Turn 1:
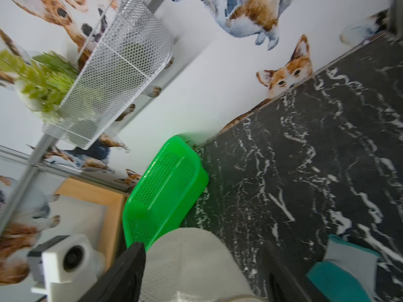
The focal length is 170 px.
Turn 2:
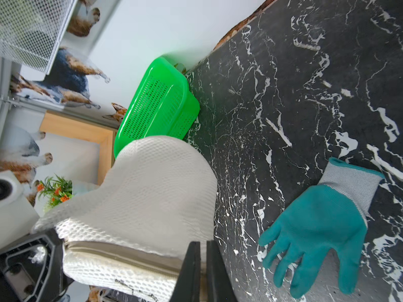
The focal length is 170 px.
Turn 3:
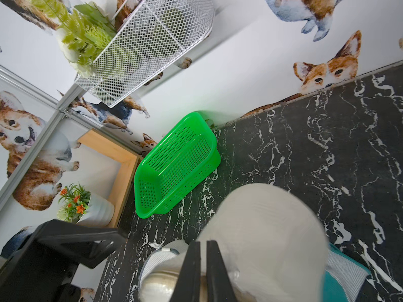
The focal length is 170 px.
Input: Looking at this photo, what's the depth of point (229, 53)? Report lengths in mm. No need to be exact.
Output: 489
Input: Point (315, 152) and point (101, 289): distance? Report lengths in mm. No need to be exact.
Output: 896
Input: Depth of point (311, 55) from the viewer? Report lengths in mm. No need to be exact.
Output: 458
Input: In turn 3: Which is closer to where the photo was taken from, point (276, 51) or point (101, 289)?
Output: point (276, 51)
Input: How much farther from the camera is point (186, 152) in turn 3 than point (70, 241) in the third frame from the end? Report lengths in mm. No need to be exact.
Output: 563
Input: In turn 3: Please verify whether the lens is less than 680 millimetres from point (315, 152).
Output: Yep.
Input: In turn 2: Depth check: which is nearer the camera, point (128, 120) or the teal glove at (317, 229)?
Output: teal glove at (317, 229)
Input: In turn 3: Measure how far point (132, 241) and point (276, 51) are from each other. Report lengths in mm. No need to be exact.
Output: 809
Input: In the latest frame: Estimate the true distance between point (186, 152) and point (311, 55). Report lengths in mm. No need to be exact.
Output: 529
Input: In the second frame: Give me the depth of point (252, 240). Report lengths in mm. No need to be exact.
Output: 352
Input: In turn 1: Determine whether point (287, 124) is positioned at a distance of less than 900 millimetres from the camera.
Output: Yep.
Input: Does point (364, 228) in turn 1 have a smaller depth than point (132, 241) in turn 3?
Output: Yep.
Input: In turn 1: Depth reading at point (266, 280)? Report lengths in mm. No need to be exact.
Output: 87
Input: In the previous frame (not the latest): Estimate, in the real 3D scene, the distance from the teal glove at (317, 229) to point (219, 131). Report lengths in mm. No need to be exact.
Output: 293
